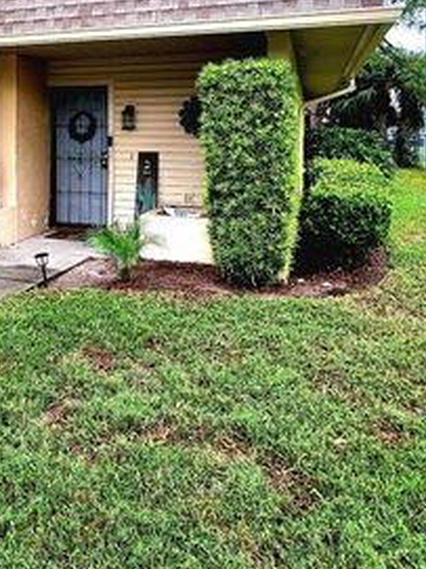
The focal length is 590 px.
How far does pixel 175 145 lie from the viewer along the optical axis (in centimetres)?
810

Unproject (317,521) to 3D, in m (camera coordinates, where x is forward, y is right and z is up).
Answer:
(2.94, 0.42, -0.96)

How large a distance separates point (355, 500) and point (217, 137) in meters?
3.73

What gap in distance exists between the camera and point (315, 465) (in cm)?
335

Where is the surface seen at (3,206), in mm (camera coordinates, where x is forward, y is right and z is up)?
(7722, -2865, 1050)

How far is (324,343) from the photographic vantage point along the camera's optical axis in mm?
4914

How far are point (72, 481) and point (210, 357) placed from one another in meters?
1.71

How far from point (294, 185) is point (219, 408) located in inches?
119

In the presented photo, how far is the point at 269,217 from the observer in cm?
609

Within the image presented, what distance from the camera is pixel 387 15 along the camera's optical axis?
17.3ft

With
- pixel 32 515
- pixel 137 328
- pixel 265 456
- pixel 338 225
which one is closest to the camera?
pixel 32 515

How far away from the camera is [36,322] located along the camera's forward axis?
499 centimetres

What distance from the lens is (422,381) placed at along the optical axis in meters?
4.45

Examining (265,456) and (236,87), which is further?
(236,87)

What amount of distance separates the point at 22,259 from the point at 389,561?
5602 millimetres

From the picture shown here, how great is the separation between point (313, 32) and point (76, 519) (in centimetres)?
524

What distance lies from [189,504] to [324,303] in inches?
128

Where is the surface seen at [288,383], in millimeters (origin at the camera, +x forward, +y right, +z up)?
(4213, 459, -583)

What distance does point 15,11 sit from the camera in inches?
260

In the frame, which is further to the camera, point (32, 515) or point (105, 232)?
point (105, 232)

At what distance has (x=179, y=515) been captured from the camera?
9.45ft

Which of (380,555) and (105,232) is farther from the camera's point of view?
(105,232)

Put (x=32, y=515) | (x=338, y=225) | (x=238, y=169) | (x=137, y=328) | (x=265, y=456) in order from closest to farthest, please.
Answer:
(x=32, y=515) → (x=265, y=456) → (x=137, y=328) → (x=238, y=169) → (x=338, y=225)
